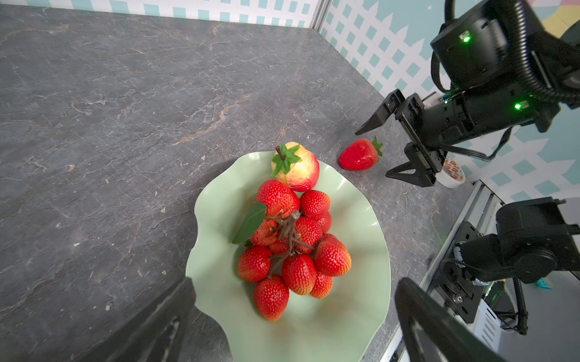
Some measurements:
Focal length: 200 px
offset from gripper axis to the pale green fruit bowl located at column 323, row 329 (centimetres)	right by 3; down by 14
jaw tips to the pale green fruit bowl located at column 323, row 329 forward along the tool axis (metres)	0.06
